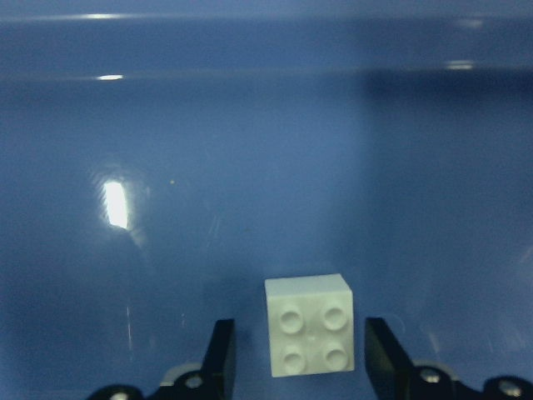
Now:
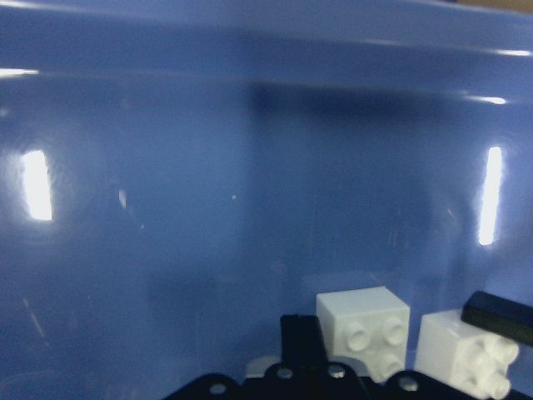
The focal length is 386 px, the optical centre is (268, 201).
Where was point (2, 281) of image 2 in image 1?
out of view
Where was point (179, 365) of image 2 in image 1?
[133, 346]
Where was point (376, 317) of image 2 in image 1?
[313, 300]
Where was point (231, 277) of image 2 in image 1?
[177, 261]
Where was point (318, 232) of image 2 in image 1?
[261, 216]
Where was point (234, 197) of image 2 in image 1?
[172, 182]
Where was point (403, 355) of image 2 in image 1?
[349, 342]
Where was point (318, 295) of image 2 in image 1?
[266, 280]
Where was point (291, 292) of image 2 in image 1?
[238, 277]
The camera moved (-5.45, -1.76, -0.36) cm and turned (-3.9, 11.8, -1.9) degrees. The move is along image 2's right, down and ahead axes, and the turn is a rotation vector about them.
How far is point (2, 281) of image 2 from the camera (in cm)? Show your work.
Same point in image 1: out of view, so can't triangulate
Depth by eye: about 12.9 cm
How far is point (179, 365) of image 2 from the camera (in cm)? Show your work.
Same point in image 1: (133, 346)
Lens distortion: small
Corrected for the turn = (133, 346) rotated by (3.9, -11.8, 1.9) degrees = (35, 323)
Disparity in x = 35 - 179 = -144 px
Pixels from centre = 35 - 268 = -233 px
Depth = (focal length * move right - pixels from centre * move ahead) / disparity = (386 * (-5.45) - (-233) * (-0.36)) / (-144) = (-2103.7 - 83.88) / (-144) = -2187.58 / (-144) = 15.2 cm
